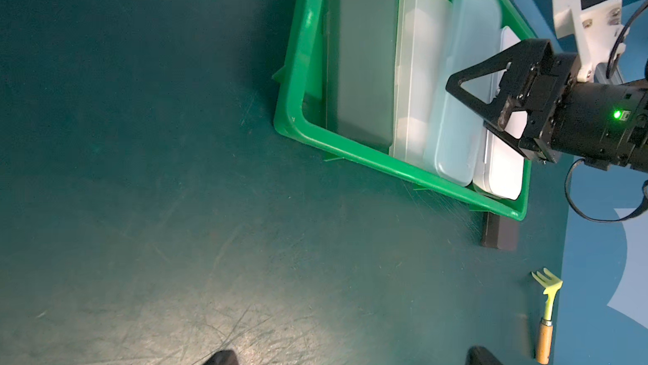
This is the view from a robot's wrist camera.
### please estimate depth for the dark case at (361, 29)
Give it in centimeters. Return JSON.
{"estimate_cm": 24.9}

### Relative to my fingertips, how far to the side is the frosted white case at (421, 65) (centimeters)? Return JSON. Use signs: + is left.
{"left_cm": -7.2}

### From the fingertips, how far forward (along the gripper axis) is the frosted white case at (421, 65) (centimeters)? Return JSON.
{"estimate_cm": 25.8}

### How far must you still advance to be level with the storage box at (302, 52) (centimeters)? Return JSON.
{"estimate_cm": 13.2}

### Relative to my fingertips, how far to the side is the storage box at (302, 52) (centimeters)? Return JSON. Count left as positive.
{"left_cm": 3.4}

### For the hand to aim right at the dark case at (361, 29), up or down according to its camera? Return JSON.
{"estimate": "up"}

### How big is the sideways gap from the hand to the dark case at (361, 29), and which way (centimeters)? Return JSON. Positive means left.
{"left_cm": -0.6}

